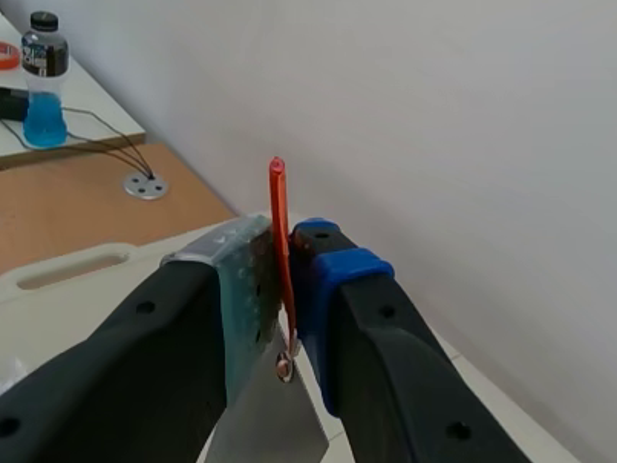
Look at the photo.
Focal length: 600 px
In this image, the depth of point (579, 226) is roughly 60.8 centimeters.
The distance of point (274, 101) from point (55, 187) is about 38.6 centimeters.
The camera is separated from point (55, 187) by 98.4 centimeters.
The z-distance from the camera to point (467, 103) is 66.5 centimeters.
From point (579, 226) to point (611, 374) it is 16.7 centimeters.
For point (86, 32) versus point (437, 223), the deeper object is point (86, 32).
